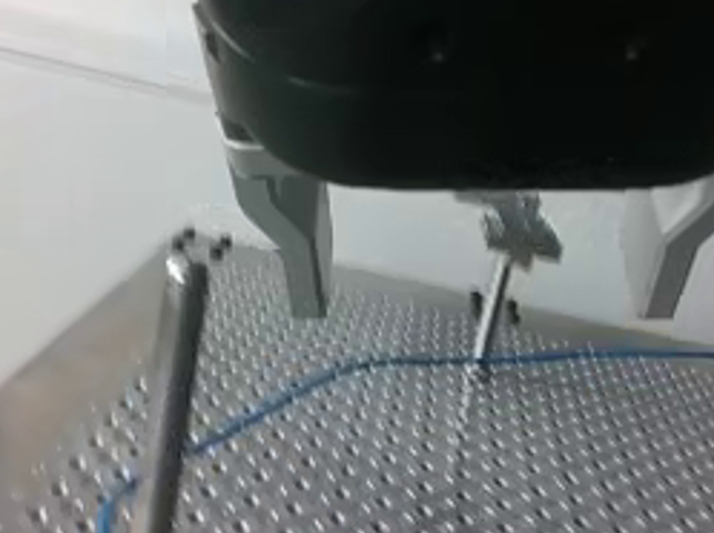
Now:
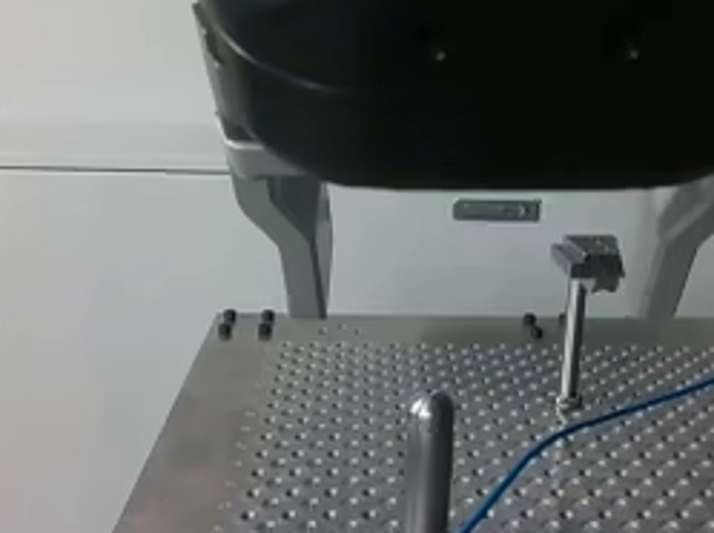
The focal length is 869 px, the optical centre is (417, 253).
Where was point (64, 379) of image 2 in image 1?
[53, 280]
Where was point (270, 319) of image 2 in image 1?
[226, 246]
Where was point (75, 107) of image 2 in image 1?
[110, 21]
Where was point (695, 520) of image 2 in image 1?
[549, 498]
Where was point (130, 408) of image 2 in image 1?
hidden
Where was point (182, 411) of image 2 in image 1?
[106, 306]
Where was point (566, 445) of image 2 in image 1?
[457, 410]
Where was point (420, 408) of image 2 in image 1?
[181, 275]
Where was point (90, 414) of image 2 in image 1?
[71, 317]
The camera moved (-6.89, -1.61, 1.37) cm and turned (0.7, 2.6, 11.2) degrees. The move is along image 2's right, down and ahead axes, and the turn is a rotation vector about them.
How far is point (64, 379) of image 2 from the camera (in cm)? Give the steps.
In image 1: (53, 280)
Lens distortion: small
Without the rotation = (53, 280) rotated by (-0.7, -2.6, -11.2) degrees = (19, 367)
Shift in x = 19 - 64 = -45 px
Pixels from centre = 19 - 417 = -398 px
Depth = (focal length × move right - pixels from centre × move ahead) / shift = (869 × (-6.89) - (-398) × 1.37) / (-45) = (-5987.41 - (-545.26)) / (-45) = -5442.15 / (-45) = 120.9 cm
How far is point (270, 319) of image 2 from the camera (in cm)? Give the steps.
In image 1: (226, 246)
Lens distortion: small
Without the rotation = (226, 246) rotated by (-0.7, -2.6, -11.2) degrees = (188, 298)
Shift in x = 188 - 270 = -82 px
Pixels from centre = 188 - 417 = -229 px
Depth = (focal length × move right - pixels from centre × move ahead) / shift = (869 × (-6.89) - (-229) × 1.37) / (-82) = (-5987.41 - (-313.73)) / (-82) = -5673.68 / (-82) = 69.2 cm
